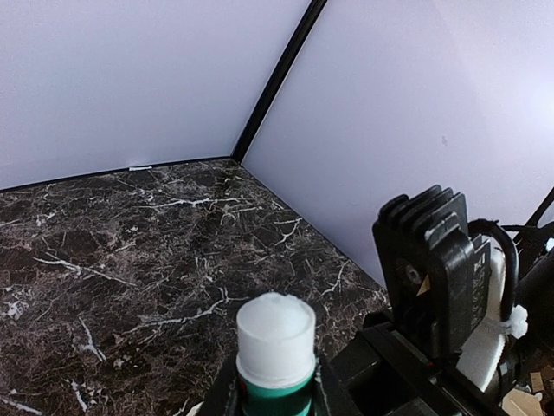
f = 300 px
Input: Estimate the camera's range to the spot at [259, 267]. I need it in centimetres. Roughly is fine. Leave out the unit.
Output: 58
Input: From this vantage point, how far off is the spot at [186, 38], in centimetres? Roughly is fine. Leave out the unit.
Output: 54
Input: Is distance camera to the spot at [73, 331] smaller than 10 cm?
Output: no
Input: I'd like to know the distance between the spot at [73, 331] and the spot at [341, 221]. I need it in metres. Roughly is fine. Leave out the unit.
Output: 0.72
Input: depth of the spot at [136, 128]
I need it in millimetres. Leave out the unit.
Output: 603
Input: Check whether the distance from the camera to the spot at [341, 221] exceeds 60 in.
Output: no
